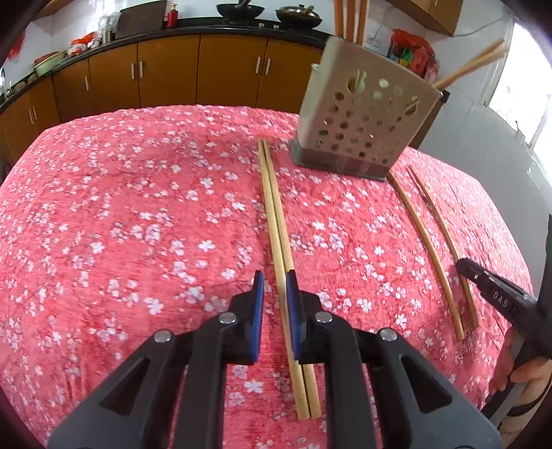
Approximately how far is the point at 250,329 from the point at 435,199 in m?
0.332

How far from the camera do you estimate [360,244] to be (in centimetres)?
17.2

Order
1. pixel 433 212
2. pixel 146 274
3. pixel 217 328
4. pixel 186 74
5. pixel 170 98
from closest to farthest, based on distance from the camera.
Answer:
1. pixel 217 328
2. pixel 146 274
3. pixel 433 212
4. pixel 186 74
5. pixel 170 98

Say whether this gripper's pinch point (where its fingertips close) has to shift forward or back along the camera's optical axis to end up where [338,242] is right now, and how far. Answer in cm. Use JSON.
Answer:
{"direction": "forward", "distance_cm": 3.7}

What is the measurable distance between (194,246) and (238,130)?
0.171 meters

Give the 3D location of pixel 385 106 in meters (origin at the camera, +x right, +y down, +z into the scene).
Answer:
(0.106, -0.114, 0.160)

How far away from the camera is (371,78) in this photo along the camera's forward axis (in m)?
0.137

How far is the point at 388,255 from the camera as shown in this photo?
171 millimetres

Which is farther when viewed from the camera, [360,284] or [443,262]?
[443,262]

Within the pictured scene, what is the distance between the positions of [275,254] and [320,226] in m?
0.051

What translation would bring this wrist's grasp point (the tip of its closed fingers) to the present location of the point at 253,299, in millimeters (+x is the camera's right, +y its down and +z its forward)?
(-9, -1, -39)

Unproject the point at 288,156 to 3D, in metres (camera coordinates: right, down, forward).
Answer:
(0.015, -0.077, 0.230)

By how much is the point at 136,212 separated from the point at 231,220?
8.1cm

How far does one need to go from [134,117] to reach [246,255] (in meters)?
0.276

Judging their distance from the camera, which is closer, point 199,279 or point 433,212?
point 199,279

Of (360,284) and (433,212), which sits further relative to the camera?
(433,212)

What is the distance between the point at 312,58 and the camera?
0.945 meters

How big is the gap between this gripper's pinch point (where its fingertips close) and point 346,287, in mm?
55

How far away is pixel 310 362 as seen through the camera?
6.8 cm

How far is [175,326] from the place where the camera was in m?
0.106

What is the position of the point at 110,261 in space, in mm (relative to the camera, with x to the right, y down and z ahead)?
(-117, 26, 116)

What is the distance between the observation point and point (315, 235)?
167 millimetres

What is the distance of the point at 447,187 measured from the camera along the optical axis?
311 millimetres

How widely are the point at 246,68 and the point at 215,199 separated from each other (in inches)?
46.47

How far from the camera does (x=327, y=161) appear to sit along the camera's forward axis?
0.218 metres

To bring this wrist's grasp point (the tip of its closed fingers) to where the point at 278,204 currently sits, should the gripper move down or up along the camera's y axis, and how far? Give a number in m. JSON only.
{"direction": "up", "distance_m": 0.052}

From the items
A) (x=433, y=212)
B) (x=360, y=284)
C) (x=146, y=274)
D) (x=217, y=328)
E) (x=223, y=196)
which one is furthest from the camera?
(x=433, y=212)
